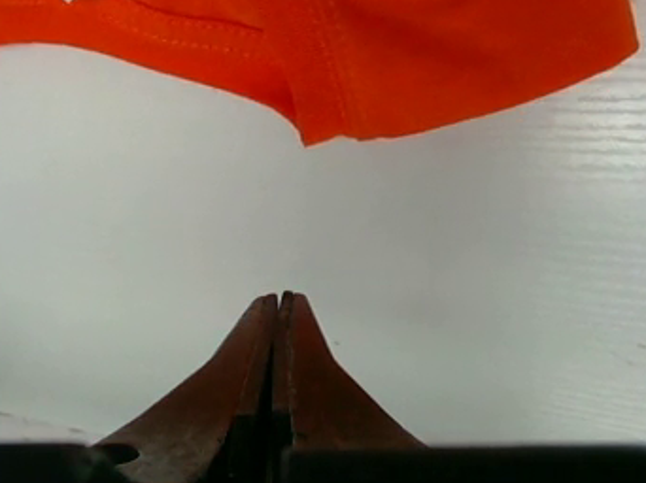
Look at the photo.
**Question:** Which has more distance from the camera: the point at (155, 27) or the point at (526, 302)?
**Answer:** point at (526, 302)

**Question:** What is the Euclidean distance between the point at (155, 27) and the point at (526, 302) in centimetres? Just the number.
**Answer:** 16.6

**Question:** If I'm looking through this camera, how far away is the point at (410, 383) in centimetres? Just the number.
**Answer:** 32.3

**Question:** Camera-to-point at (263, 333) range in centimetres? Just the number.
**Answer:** 12.2

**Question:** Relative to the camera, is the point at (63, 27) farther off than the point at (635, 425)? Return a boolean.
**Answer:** False

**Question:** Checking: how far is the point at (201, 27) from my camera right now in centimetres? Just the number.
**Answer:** 23.4

